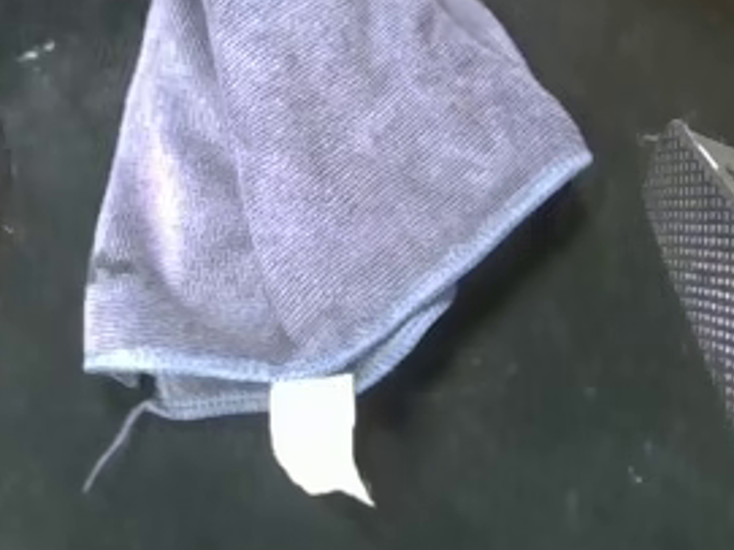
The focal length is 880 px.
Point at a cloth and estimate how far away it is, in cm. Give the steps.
Location: (296, 125)
Edge pixels: (125, 108), (558, 104)
Size in the image = sqrt((558 - 125)^2 + (108 - 104)^2) = 433 px
Actual size: about 11.4 cm
Distance = focal length * actual size / size in the image = 880 * 11.4 / 433 = 23.2 cm
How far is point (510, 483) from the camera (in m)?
0.22
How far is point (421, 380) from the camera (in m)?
0.23
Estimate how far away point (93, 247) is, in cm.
24.0
